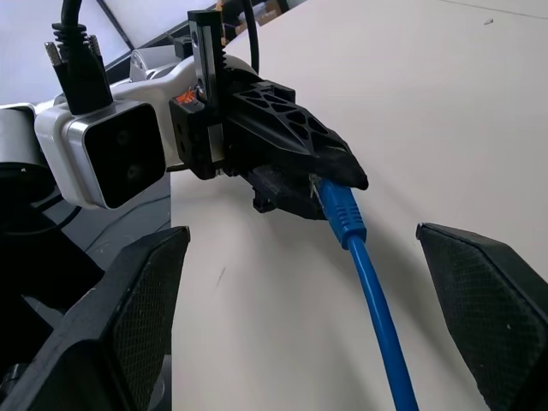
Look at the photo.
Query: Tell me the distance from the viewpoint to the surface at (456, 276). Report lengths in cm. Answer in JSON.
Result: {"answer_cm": 8.2}
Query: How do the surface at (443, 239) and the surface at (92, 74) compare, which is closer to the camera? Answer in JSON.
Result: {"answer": "surface at (443, 239)"}
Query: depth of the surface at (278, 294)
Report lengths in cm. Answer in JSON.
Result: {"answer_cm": 21.1}
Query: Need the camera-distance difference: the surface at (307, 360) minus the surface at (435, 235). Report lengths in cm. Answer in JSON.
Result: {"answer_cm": 8.4}
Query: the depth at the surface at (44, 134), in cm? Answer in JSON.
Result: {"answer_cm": 14.0}
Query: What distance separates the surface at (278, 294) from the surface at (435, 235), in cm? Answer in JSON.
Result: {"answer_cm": 13.4}
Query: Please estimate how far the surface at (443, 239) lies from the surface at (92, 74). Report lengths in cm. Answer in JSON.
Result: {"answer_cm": 14.6}
